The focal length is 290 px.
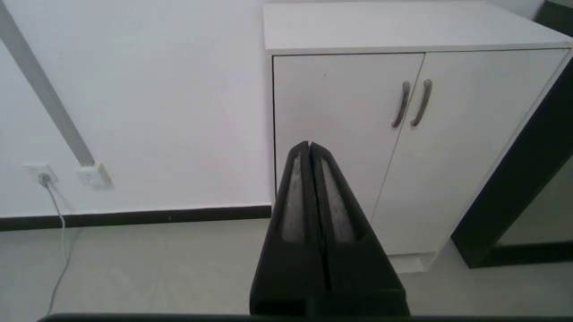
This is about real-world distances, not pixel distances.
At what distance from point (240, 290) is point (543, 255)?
3.084ft

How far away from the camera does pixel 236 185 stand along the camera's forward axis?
3.031ft

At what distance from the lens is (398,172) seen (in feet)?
1.902

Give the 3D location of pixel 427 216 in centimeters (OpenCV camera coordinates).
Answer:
(33.6, 12.2, 69.1)

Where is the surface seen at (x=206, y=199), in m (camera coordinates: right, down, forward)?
(-0.257, 0.113, 0.959)

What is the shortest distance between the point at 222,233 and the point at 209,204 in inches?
4.23

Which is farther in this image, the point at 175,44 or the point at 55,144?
the point at 55,144

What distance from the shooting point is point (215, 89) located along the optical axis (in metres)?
0.700

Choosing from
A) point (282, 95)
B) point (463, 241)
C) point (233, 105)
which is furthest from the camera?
point (463, 241)

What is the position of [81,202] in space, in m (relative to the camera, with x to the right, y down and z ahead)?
(-0.649, 0.119, 0.931)

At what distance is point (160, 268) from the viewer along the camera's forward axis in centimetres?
90.0

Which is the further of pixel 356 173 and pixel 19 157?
pixel 19 157

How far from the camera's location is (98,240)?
0.963m

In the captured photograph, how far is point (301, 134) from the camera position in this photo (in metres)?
0.486

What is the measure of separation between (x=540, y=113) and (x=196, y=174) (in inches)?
34.34

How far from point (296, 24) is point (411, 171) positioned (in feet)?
1.148

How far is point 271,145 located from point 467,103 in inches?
13.06

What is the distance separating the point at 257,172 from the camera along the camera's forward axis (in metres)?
0.892

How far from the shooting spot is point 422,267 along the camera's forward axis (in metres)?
0.895

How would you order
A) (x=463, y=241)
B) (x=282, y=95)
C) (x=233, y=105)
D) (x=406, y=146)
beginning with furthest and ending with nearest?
1. (x=463, y=241)
2. (x=233, y=105)
3. (x=406, y=146)
4. (x=282, y=95)

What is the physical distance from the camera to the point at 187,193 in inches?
36.78

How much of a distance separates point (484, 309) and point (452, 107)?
2.188 ft
